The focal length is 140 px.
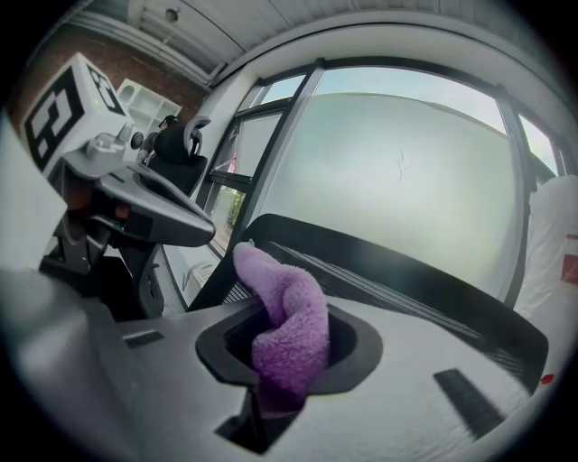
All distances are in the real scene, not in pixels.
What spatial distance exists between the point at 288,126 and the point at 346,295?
44.84 inches

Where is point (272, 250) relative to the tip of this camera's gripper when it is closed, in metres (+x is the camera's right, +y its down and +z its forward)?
(-0.021, -0.018, 0.097)

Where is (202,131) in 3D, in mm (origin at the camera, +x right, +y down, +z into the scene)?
(-971, -1065, 1165)

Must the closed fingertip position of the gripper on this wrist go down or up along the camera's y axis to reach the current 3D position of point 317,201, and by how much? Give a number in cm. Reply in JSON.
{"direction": "up", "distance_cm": 20.7}

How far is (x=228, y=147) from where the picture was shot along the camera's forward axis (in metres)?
1.428

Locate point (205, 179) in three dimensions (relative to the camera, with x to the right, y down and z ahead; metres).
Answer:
(-1.018, -0.579, 1.427)

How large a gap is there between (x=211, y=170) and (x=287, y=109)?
1.069m

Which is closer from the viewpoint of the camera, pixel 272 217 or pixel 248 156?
pixel 272 217

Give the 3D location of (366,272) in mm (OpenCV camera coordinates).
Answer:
(89, 53, 145)

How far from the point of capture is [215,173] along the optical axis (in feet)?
4.347

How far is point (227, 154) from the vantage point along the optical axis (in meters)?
1.460

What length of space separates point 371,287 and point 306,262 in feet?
0.287

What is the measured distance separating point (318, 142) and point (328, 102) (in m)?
0.408

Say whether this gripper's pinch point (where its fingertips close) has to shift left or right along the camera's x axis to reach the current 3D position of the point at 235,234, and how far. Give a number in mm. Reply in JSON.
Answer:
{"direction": "left", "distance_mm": 403}

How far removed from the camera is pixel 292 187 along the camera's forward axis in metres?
0.903

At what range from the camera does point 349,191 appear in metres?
0.706

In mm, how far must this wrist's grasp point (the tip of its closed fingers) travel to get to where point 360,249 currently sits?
105

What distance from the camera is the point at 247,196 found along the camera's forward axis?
947mm

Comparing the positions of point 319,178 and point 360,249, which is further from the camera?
point 319,178

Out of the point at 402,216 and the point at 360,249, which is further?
the point at 402,216

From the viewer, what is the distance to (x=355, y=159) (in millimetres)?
699

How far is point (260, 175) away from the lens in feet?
2.991

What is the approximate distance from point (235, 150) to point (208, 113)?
596 mm

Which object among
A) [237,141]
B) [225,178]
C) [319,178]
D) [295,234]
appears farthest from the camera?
[237,141]

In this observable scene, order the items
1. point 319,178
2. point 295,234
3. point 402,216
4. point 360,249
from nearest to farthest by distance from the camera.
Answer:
point 360,249 → point 295,234 → point 402,216 → point 319,178

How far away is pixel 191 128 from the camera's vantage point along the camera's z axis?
11.52 inches
